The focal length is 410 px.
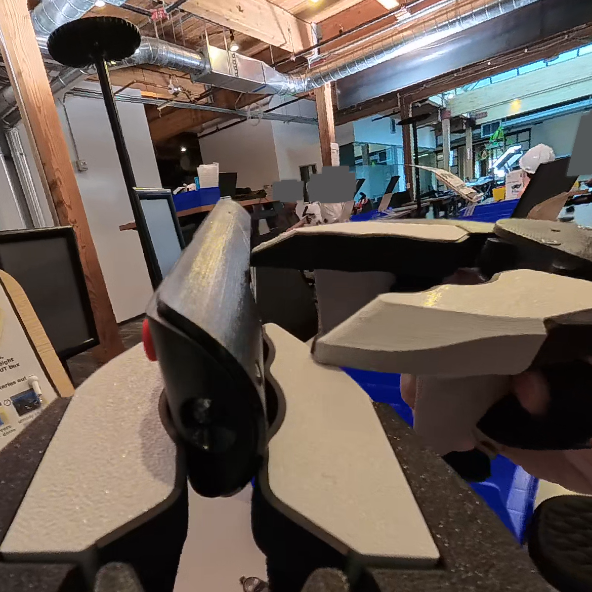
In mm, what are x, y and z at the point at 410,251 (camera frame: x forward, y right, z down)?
(181, 44, -16)

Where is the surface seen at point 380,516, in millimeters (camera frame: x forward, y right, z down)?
(67, 14, 38)

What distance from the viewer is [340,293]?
19.4 centimetres

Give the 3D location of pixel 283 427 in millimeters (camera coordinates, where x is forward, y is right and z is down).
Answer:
(85, -3, 29)

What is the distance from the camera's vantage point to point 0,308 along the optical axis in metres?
0.39

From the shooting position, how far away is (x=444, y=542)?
0.07 m

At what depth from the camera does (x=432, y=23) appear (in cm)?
550.1

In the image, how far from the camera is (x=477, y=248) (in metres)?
0.19

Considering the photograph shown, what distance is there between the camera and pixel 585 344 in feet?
0.40

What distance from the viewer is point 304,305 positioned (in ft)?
5.74

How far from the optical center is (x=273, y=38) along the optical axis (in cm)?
544.2

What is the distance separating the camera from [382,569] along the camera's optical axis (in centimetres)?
5.9
